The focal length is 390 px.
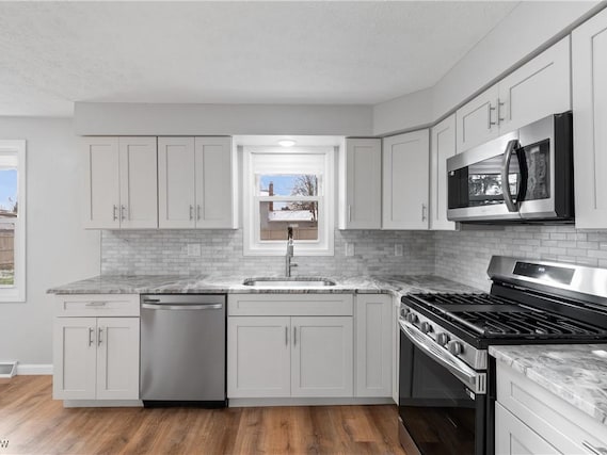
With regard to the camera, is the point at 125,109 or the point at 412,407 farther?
the point at 125,109

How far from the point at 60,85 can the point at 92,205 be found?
0.95m

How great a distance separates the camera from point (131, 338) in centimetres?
283

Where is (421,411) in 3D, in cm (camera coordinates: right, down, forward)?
(61, 96, 204)

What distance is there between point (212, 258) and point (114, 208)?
943mm

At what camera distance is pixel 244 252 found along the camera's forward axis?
3628mm

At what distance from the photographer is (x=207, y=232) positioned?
11.7 feet

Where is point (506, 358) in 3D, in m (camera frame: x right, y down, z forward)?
(0.72, 0.46, 1.40)

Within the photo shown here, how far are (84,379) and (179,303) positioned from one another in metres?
0.91

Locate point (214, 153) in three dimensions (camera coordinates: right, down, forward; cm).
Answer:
(-74, -61, 322)

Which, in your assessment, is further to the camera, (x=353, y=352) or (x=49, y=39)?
(x=353, y=352)

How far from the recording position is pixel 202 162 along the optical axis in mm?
3215

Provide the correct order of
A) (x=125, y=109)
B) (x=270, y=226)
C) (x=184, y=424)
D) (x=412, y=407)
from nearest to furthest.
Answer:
(x=412, y=407) < (x=184, y=424) < (x=125, y=109) < (x=270, y=226)

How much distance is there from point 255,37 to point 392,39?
2.42ft

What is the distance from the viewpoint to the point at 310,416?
2791 millimetres

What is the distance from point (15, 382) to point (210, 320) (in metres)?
2.04

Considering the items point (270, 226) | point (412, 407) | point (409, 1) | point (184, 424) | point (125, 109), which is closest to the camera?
point (409, 1)

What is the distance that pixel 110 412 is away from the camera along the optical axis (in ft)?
9.21

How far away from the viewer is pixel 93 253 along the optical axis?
3576 mm

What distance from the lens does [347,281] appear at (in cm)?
327

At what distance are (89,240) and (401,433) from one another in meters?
3.09

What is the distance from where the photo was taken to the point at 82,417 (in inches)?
108
